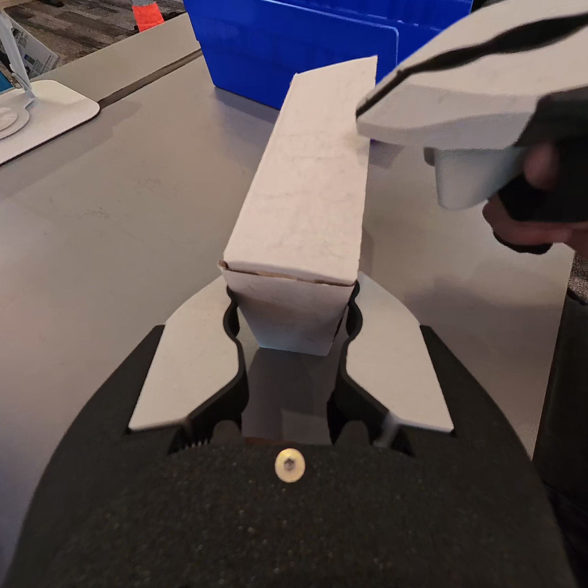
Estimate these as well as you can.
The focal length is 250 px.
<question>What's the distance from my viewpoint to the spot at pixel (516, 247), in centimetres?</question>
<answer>~16 centimetres</answer>
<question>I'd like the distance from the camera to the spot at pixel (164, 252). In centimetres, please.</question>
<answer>~23 centimetres</answer>
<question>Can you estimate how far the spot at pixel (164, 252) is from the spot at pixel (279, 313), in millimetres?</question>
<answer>~162 millimetres</answer>
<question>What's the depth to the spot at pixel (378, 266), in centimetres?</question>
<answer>~22 centimetres</answer>
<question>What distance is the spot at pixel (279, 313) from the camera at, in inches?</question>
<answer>~5 inches</answer>
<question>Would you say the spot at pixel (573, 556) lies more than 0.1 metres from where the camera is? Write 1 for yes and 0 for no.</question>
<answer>1</answer>
